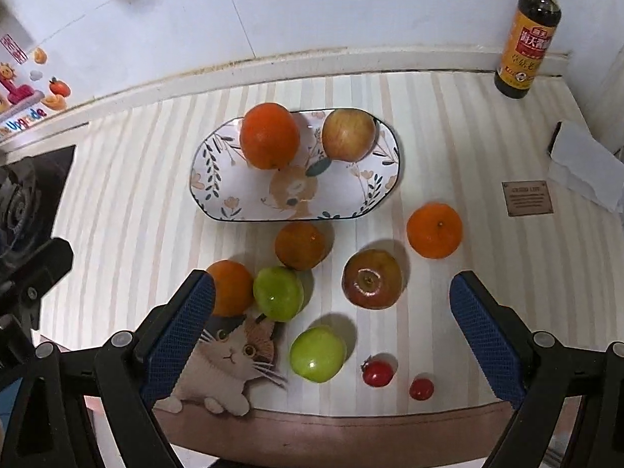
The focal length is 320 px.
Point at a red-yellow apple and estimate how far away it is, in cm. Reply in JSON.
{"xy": [348, 134], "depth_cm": 35.6}
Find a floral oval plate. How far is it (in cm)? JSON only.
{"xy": [232, 192], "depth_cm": 40.6}
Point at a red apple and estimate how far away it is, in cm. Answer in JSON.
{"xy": [373, 279], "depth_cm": 29.5}
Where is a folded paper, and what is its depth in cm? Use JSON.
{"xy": [586, 167], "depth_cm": 34.5}
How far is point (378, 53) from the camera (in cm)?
44.5
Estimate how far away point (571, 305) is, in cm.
29.2
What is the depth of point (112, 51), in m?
0.402
